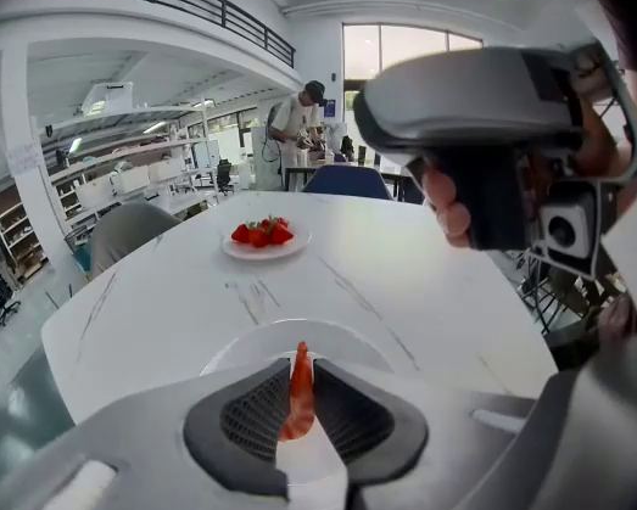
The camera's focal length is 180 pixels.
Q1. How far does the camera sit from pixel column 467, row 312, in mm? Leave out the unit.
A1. 185

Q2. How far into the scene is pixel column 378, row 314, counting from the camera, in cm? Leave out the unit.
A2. 18.4

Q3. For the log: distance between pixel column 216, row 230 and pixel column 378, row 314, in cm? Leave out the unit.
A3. 34.9

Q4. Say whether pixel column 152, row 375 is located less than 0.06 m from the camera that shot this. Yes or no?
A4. No

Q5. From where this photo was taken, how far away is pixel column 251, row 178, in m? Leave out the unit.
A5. 5.298

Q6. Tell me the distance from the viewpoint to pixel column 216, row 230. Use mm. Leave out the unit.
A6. 357

